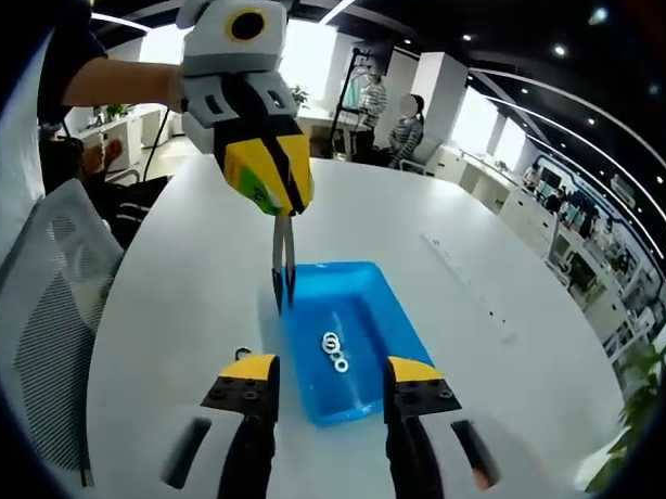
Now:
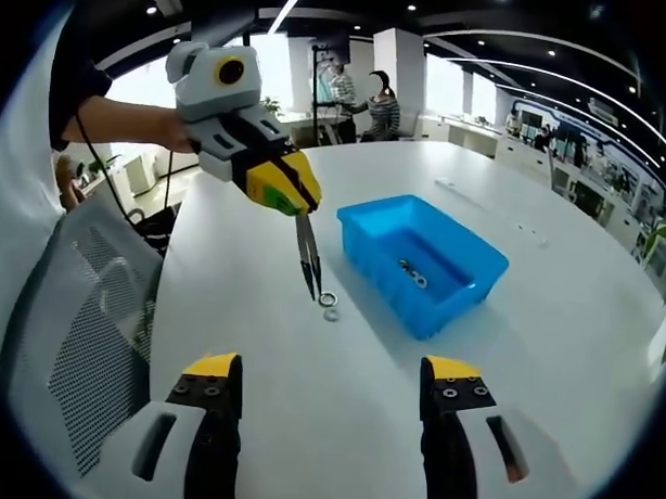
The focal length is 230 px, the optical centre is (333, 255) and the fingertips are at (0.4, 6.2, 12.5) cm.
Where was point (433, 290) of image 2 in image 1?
[351, 377]
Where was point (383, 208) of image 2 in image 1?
[331, 272]
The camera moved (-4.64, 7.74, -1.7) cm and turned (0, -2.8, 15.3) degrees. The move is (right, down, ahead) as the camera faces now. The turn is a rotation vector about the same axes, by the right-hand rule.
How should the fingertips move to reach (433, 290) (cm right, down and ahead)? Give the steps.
Match in image 1: (351, 377)
Lens distortion: too large to triangulate
Depth by eye ≈ 22.7 cm
Right of the camera ≈ 10.7 cm
Down from the camera ≈ 3.7 cm
From the fingertips = (right, down, depth) - fingertips = (10.7, 3.7, 22.7) - (0.4, 6.2, 12.5) = (10.3, -2.5, 10.2) cm
Is that point where the fingertips would close? no
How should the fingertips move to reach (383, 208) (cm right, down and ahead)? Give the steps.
Match in image 1: (331, 272)
Lens distortion: small
Corrected for the turn = (331, 272) rotated by (0, 2.8, -15.3) degrees = (347, 270)
Parallax in y = 270 - 208 = 62 px
Pixels from centre = 270 - 255 = 15 px
Depth = (focal length × move down - pixels from centre × move ahead) / parallax = (230 × 7.74 - 15 × (-1.7)) / 62 = (1780.2 - (-25.5)) / 62 = 1805.7 / 62 = 29.1 cm
Right of the camera ≈ 6.6 cm
Down from the camera ≈ -6.1 cm
From the fingertips = (right, down, depth) - fingertips = (6.6, -6.1, 29.1) - (0.4, 6.2, 12.5) = (6.2, -12.3, 16.6) cm
Is that point where the fingertips would close? no
